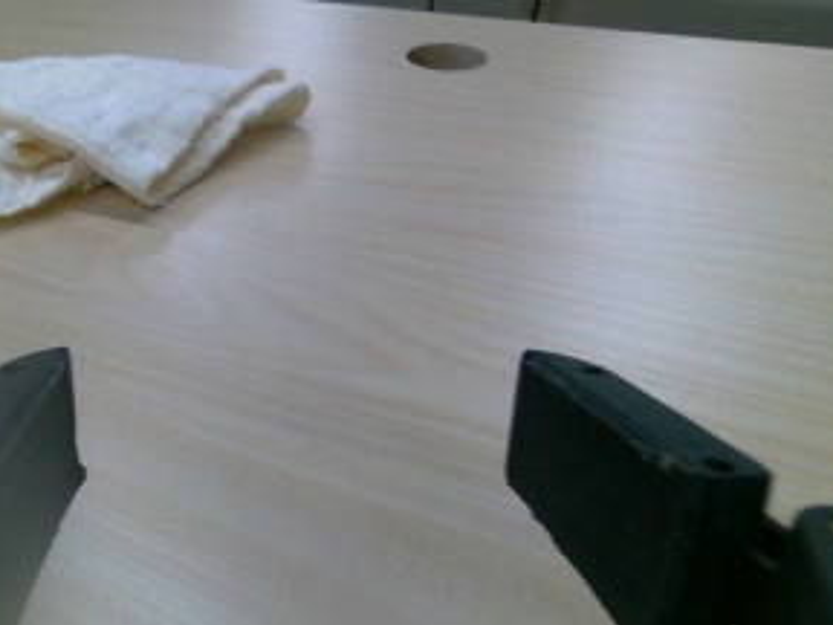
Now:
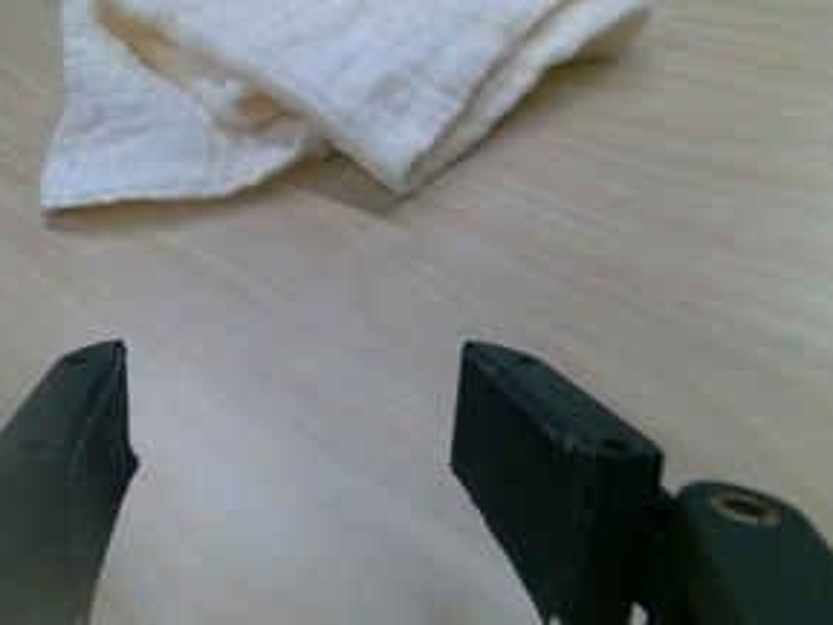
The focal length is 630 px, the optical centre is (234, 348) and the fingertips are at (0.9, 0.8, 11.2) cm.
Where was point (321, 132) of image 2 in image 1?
[83, 163]
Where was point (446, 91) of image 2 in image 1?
[175, 133]
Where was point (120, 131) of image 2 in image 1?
out of view
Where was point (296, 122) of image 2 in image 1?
[66, 163]
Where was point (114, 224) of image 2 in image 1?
out of view
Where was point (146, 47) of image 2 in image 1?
out of view
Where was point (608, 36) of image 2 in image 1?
[285, 105]
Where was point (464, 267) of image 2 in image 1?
[207, 250]
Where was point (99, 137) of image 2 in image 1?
out of view
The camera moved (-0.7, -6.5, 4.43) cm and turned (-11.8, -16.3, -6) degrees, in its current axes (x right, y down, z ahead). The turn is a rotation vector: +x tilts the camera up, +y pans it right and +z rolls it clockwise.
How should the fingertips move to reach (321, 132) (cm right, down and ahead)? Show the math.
In image 1: (83, 163)
Lens distortion: small
With the camera's turn undone = (83, 163) rotated by (11.8, 16.3, 6) degrees = (289, 10)
Shift in y = 10 - 132 = -122 px
Pixels from centre = 10 - 348 = -338 px
Depth = (focal length × move down - pixels from centre × move ahead) / shift = (630 × (-6.5) - (-338) × 4.43) / (-122) = (-4095 - (-1497.34)) / (-122) = -2597.66 / (-122) = 21.3 cm
Right of the camera = (x - centre x) × depth / focal length = (321 - 234) × 21.3 / 630 = 2.9 cm
Down from the camera = (y - centre y) × depth / focal length = (132 - 348) × 21.3 / 630 = -7.3 cm
From the fingertips = (right, down, depth) - fingertips = (2.9, -7.3, 21.3) - (0.9, 0.8, 11.2) = (2.0, -8.1, 10.1) cm
Is that point where the fingertips would close? no
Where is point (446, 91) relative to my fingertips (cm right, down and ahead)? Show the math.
In image 1: (175, 133)
Lens distortion: small
With the camera's turn undone = (175, 133) rotated by (11.8, 16.3, 6) degrees = (393, -28)
Shift in y = -28 - 91 = -119 px
Pixels from centre = -28 - 348 = -376 px
Depth = (focal length × move down - pixels from centre × move ahead) / shift = (630 × (-6.5) - (-376) × 4.43) / (-119) = (-4095 - (-1665.68)) / (-119) = -2429.32 / (-119) = 20.4 cm
Right of the camera = (x - centre x) × depth / focal length = (446 - 234) × 20.4 / 630 = 6.9 cm
Down from the camera = (y - centre y) × depth / focal length = (91 - 348) × 20.4 / 630 = -8.3 cm
From the fingertips = (right, down, depth) - fingertips = (6.9, -8.3, 20.4) - (0.9, 0.8, 11.2) = (6.0, -9.1, 9.2) cm
Is that point where the fingertips would close? no
